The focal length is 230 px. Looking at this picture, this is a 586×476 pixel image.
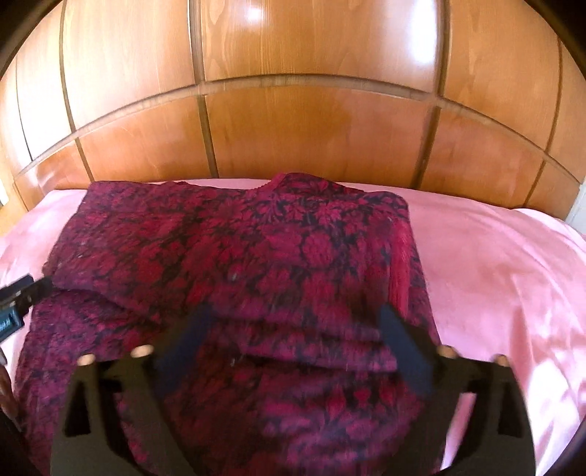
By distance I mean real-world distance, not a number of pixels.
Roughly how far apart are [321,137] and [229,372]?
0.316 meters

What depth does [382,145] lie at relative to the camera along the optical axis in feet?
0.987

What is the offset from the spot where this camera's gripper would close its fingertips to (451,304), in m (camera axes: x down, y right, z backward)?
(0.015, 0.140, -0.035)

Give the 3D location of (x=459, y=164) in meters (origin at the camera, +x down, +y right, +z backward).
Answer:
(-0.142, 0.282, -0.293)

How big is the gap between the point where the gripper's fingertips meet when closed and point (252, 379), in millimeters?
49

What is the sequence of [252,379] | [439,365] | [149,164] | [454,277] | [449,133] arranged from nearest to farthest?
[439,365], [252,379], [454,277], [449,133], [149,164]

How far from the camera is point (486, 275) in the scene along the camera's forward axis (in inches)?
7.27

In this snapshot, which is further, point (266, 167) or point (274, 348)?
point (266, 167)

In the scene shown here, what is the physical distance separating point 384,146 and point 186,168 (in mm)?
349

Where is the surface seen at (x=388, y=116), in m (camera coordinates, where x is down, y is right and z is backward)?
(-0.191, 0.137, -0.271)

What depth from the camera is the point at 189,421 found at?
0.091 meters

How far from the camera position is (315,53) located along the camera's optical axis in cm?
22.1

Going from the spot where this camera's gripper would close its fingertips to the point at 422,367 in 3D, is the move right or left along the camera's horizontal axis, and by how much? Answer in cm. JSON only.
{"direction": "right", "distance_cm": 4.5}

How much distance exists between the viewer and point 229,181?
1.158 ft

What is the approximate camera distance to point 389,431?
3.44 inches

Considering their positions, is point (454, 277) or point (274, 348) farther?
point (454, 277)

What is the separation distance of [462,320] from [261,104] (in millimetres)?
359

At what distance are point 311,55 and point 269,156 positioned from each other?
0.570 feet

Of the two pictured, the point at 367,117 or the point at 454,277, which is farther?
the point at 367,117

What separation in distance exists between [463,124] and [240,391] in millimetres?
428

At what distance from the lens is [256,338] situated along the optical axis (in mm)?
122

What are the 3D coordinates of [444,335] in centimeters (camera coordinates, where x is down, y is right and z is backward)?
(7.0, 12.0, -14.2)

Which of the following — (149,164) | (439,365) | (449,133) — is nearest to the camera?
(439,365)

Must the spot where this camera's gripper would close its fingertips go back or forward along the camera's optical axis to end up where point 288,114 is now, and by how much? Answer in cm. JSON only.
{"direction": "forward", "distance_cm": 16.1}

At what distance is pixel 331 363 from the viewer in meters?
0.115

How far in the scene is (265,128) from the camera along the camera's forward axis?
1.012ft

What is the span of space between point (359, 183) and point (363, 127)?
0.092 metres
